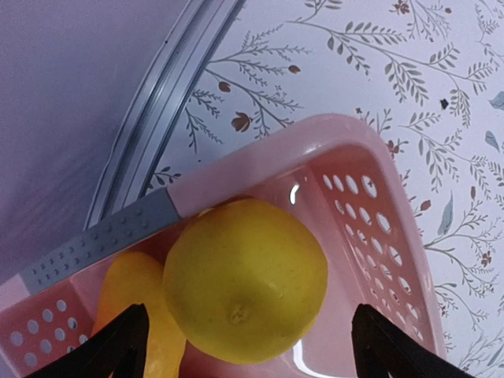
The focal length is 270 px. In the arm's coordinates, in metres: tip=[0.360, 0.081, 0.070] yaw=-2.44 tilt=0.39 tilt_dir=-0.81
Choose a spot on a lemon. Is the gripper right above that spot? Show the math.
Lemon: pixel (246, 276)
Where the gripper would land: (250, 321)
Offset right in the image ≈ -0.002 m
Offset up in the image ≈ 0.021 m
Image right, in the arm's axes = (cos(yaw), sin(yaw)) = (cos(-2.44), sin(-2.44)) = (-0.764, -0.645)
Image up, in the arm's axes = (-sin(yaw), cos(yaw)) = (0.645, -0.764)
Move = offset right × image right + offset up × image up = -0.002 × (-0.764, -0.645) + 0.021 × (0.645, -0.764) = (0.015, -0.015) m
New position = tip + move = (0.360, 0.081) + (0.015, -0.015) = (0.375, 0.066) m
Length of the move = √(0.015² + (-0.015)²) = 0.021 m
Lined up (within 0.02 m)? 0.021 ≥ 0.02, so no
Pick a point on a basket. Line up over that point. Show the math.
Basket: pixel (357, 214)
Where the gripper would land: (250, 321)
Offset right in the image ≈ 0.047 m
Offset up in the image ≈ 0.037 m
Image right, in the arm's axes = (cos(yaw), sin(yaw)) = (cos(-2.44), sin(-2.44)) = (-0.764, -0.645)
Image up, in the arm's axes = (-sin(yaw), cos(yaw)) = (0.645, -0.764)
Move = offset right × image right + offset up × image up = 0.047 × (-0.764, -0.645) + 0.037 × (0.645, -0.764) = (-0.012, -0.059) m
New position = tip + move = (0.360, 0.081) + (-0.012, -0.059) = (0.348, 0.022) m
Length of the move = √((-0.012)² + (-0.059)²) = 0.060 m
Already lined up (within 0.02 m)? 0.060 ≥ 0.02, so no
